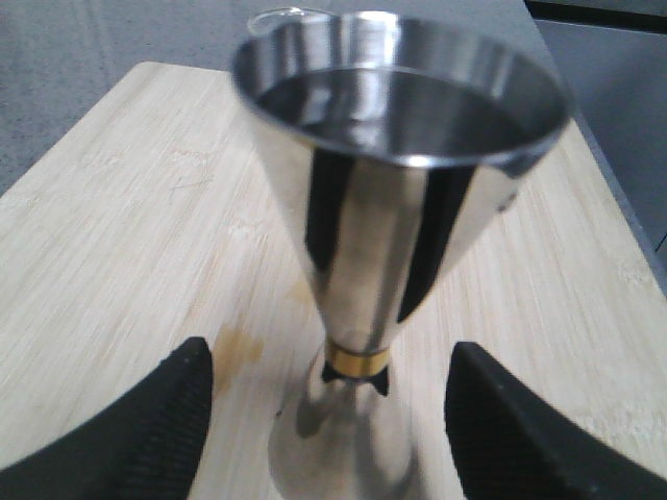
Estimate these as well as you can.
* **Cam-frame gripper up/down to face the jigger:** up
